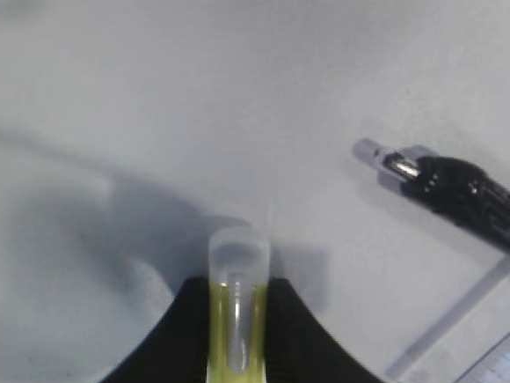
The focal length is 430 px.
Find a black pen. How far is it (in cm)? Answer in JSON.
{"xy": [452, 187], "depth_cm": 10.3}
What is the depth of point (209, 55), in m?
0.100
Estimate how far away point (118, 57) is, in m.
0.099
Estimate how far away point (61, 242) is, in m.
0.114
